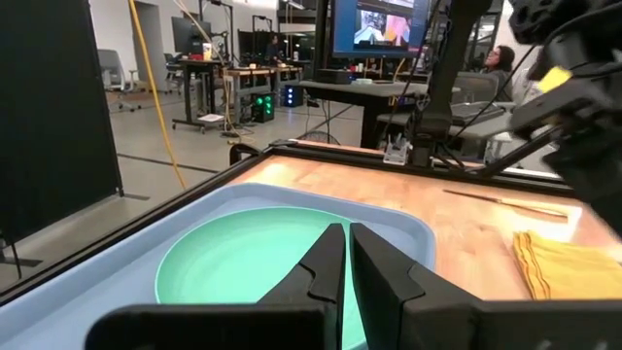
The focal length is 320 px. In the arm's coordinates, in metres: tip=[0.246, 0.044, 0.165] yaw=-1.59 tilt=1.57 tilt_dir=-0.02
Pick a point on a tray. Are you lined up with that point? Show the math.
Tray: at (398, 226)
Spot straight below the gripper: below the image
Error right in the image ≈ 0.136 m
Error up in the image ≈ 0.357 m
Image right, in the arm's axes = (cos(yaw), sin(yaw)) = (cos(-1.59), sin(-1.59)) = (-0.019, -1.000)
Image up, in the arm's axes = (-sin(yaw), cos(yaw)) = (1.000, -0.019)
Move = error right * image right + error up * image up = 0.136 * (-0.019, -1.000) + 0.357 * (1.000, -0.019) = (0.354, -0.143) m
Goal = tip + move = (0.246, 0.044) + (0.354, -0.143) = (0.600, -0.099) m
Length of the move = sqrt(0.354^2 + (-0.143)^2) = 0.382 m
Lined up (within 0.02 m)? 0.382 >= 0.02, so no
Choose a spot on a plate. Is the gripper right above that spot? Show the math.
Plate: at (234, 262)
Spot straight below the gripper: below the image
Error right in the image ≈ -0.100 m
Error up in the image ≈ 0.235 m
Image right, in the arm's axes = (cos(yaw), sin(yaw)) = (cos(-1.59), sin(-1.59)) = (-0.019, -1.000)
Image up, in the arm's axes = (-sin(yaw), cos(yaw)) = (1.000, -0.019)
Move = error right * image right + error up * image up = -0.100 * (-0.019, -1.000) + 0.235 * (1.000, -0.019) = (0.237, 0.096) m
Goal = tip + move = (0.246, 0.044) + (0.237, 0.096) = (0.483, 0.140) m
Length of the move = sqrt(0.237^2 + 0.096^2) = 0.256 m
Lined up (within 0.02 m)? 0.256 >= 0.02, so no
